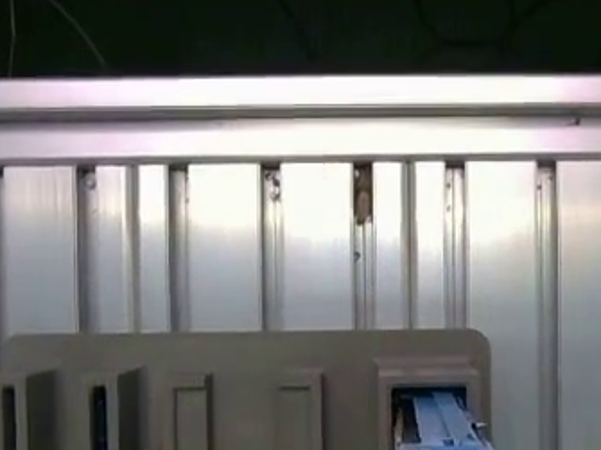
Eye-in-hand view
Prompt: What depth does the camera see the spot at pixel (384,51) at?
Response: 116.6 cm

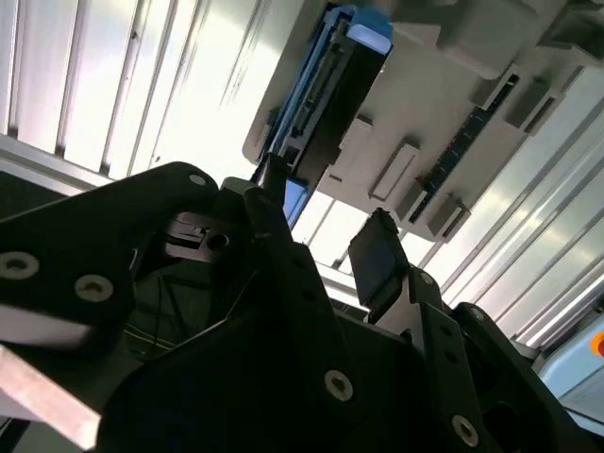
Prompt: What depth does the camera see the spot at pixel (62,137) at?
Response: 32.4 cm

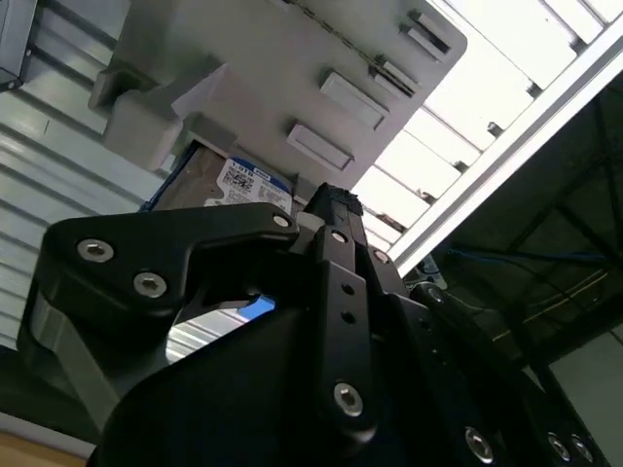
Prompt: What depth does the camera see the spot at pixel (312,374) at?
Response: 6.6 cm

